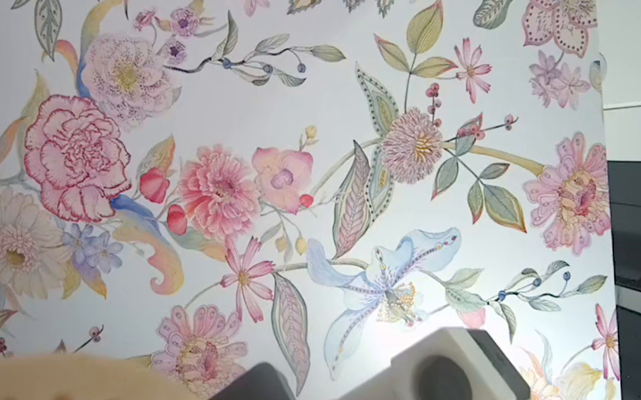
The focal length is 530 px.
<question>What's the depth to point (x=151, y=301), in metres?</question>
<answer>approx. 0.694 m</answer>
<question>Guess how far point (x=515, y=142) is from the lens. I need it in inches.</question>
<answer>approx. 33.0 in</answer>
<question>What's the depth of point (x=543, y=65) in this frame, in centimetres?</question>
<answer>approx. 84.3 cm</answer>
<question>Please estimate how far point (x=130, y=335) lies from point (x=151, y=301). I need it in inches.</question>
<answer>approx. 1.9 in</answer>
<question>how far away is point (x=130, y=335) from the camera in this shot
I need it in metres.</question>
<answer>approx. 0.690 m</answer>
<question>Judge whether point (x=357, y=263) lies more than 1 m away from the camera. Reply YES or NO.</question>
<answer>NO</answer>
